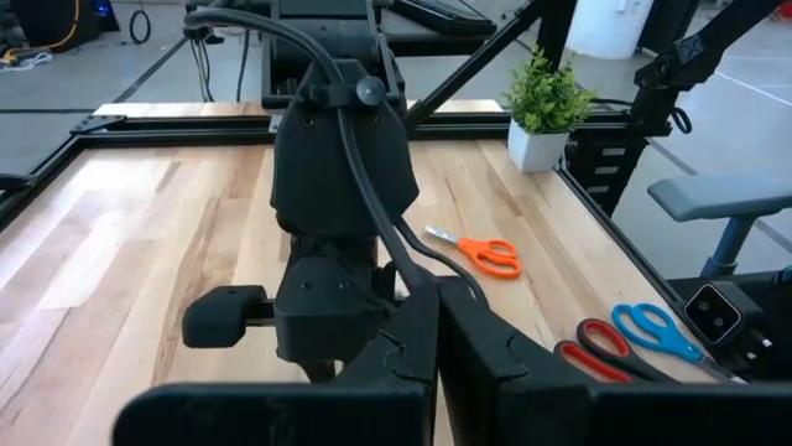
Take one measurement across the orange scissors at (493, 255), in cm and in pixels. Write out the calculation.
Physical size ≈ 9.9 cm
Opposite edges: (441, 238), (522, 265)
Size in the image = sqrt((522 - 441)^2 + (265 - 238)^2) = 85 px
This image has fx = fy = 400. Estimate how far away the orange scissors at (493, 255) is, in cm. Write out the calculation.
Distance from the camera = focal length * physical size / size in the image = 400 * 9.9 / 85 = 46.6 cm
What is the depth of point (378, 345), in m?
0.069
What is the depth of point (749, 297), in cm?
35.6
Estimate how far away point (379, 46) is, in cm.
24.6
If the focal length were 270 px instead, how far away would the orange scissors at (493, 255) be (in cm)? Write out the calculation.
Distance from the camera = focal length * physical size / size in the image = 270 * 9.9 / 85 = 31.4 cm
